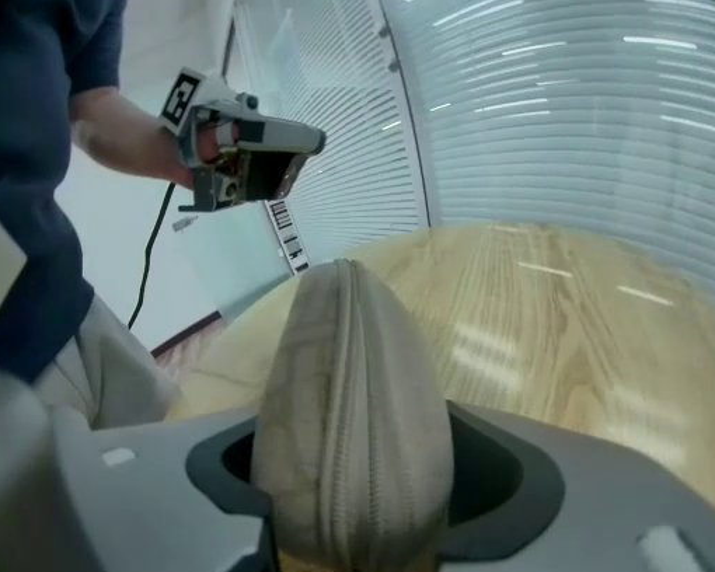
what is distance of the point at <237, 309> to the camera
[A] 95 cm
[B] 150 cm
[C] 60 cm
[D] 238 cm
D
Is it the case that the point at <285, 124> lies farther from the camera than the point at <539, 188>?
[A] No
[B] Yes
A
what depth is the point at <410, 112> at
[A] 285 cm
[B] 82 cm
[C] 44 cm
[D] 153 cm
C
Which one is more distant from the lens: the point at <201, 251> or the point at <288, 255>?
[A] the point at <201, 251>
[B] the point at <288, 255>
B
The point at <285, 124> is how far from the point at <539, 188>?
[A] 22 cm
[B] 44 cm
[C] 11 cm
B
